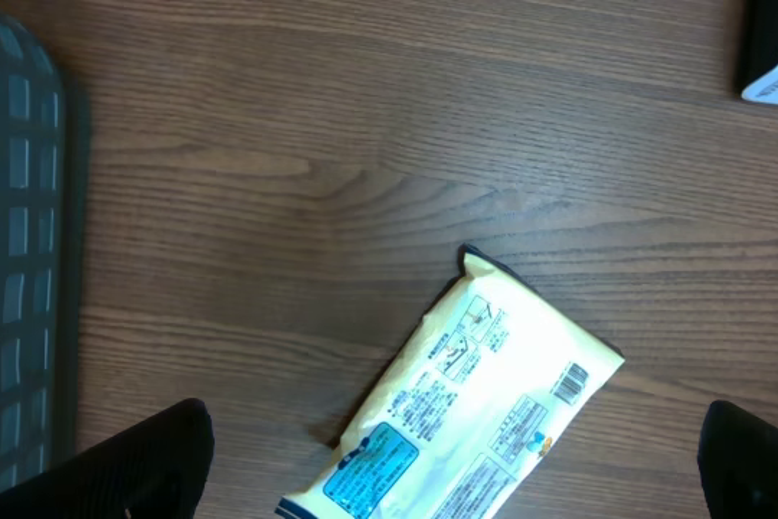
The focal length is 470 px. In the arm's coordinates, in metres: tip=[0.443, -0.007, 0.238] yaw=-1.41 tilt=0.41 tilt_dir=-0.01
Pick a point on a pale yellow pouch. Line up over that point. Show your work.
Pale yellow pouch: at (499, 368)
Going straight down, the gripper lands at: (422, 289)
Offset right in the picture ≈ 0.052 m
Offset up in the picture ≈ -0.051 m
Picture right, in the arm's axes = (cos(yaw), sin(yaw)) = (cos(-1.41), sin(-1.41)) = (0.160, -0.987)
Picture up, in the arm's axes = (-sin(yaw), cos(yaw)) = (0.987, 0.160)
Move = offset right × picture right + offset up × picture up = 0.052 × (0.160, -0.987) + (-0.051) × (0.987, 0.160) = (-0.042, -0.059) m
Goal = tip + move = (0.443, -0.007) + (-0.042, -0.059) = (0.401, -0.066) m
Distance to move = √((-0.042)² + (-0.059)²) = 0.072 m
Lined up before the move (within 0.02 m)? 0.072 ≥ 0.02, so no
